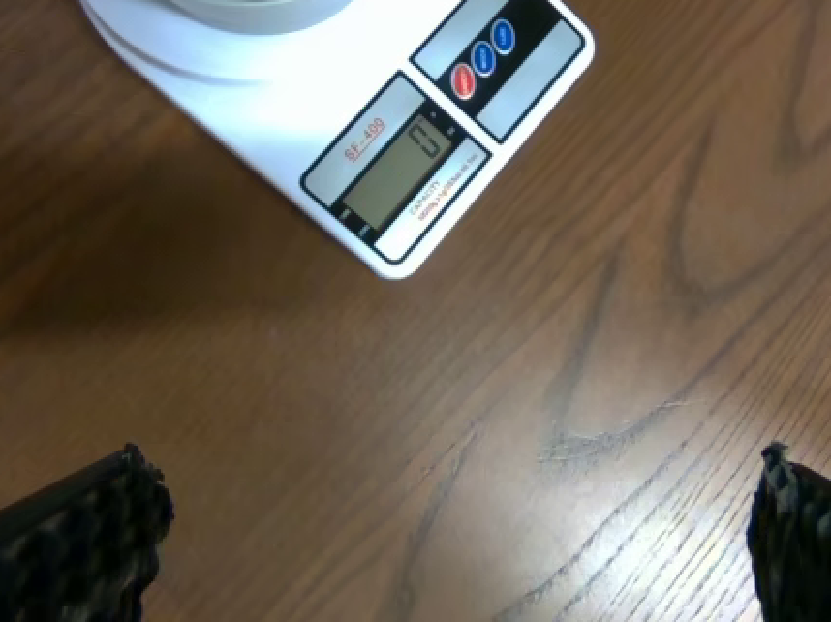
Q: Assess: is the display narrow enough for a finger spread of 3.8 cm? Format: JSON
A: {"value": true}
Q: Please state how far the display at (392, 179) has to travel left/right, up/down and forward/back, in directions relative to the camera, to get to the scale at (378, 107). (in centimetres) Positive means right and up and forward. Format: JSON
A: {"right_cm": -0.6, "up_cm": 3.1, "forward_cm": -0.1}
